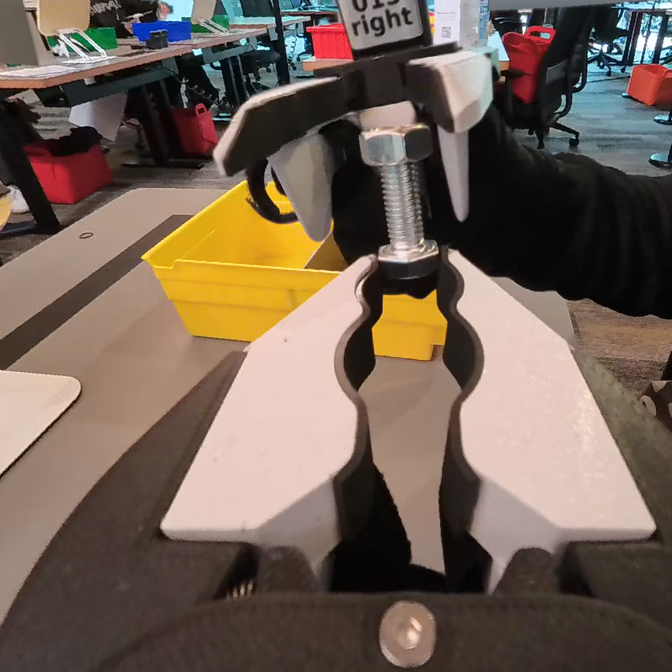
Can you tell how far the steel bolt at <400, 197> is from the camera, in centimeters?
11.9
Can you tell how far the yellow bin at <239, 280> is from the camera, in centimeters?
46.3
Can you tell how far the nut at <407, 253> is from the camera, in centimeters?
12.6
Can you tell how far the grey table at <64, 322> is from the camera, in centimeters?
60.1
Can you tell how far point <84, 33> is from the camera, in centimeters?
250.6
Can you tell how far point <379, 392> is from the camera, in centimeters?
44.1
